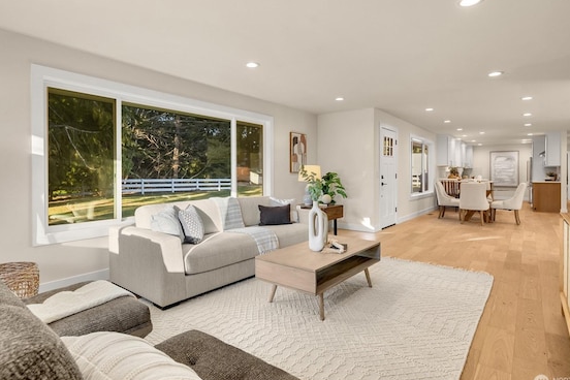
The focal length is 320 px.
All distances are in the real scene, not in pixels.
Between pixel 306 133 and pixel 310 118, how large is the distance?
1.22 ft

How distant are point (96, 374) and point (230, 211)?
11.2 ft

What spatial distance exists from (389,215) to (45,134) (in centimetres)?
590

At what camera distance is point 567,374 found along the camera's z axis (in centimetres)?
190

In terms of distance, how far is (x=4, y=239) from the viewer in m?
2.77

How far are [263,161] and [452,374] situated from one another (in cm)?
417

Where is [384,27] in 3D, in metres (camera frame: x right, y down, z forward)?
(0.84, -1.38, 2.69)

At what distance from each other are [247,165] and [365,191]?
2346 millimetres

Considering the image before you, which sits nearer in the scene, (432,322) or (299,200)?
(432,322)

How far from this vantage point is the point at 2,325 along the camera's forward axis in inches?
17.4

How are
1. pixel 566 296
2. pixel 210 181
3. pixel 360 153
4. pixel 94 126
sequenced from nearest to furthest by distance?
pixel 566 296
pixel 94 126
pixel 210 181
pixel 360 153

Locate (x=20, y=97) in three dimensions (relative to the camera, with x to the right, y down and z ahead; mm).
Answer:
(-2367, -827, 2805)

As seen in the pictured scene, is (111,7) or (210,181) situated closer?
(111,7)

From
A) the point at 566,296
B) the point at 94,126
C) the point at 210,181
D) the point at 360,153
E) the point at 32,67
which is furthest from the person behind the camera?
the point at 360,153

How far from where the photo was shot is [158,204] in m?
3.44

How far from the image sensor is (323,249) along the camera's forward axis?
9.62ft

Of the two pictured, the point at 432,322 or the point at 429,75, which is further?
the point at 429,75

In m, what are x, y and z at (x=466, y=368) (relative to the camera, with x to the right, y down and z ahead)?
(1.08, 1.06, 1.96)

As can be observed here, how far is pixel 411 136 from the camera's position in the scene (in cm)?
782

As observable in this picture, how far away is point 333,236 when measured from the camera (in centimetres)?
356

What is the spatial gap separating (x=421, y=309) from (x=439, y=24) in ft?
7.76

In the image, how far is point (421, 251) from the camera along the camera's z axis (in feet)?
15.3

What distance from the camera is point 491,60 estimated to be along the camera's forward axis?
11.4 feet
